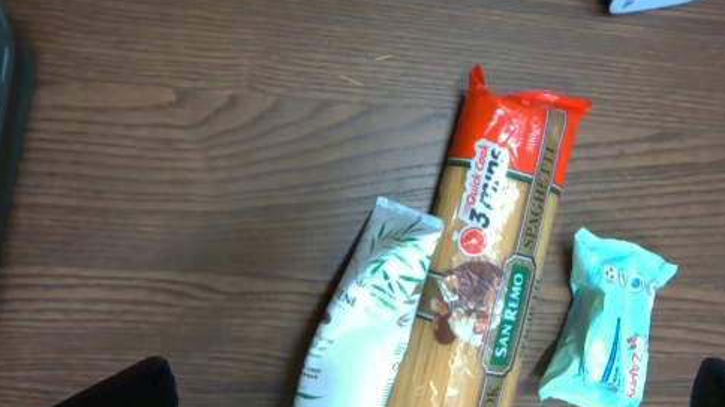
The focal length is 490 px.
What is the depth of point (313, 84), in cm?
34.1
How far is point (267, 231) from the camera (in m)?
0.331
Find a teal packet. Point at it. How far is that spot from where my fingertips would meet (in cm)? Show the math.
Where the fingertips would meet: pixel (421, 386), depth ≈ 9.5 cm
Teal packet: pixel (595, 377), depth ≈ 30.9 cm
Forward = object depth - fingertip depth = 30.9 - 9.5 = 21.4 cm
Right of the fingertips ≈ 10.9 cm
Down from the fingertips ≈ 7.1 cm
Total distance = √(forward² + right² + down²) = √(21.4² + 10.9² + 7.1²) = 25.0 cm
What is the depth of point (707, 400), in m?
0.083
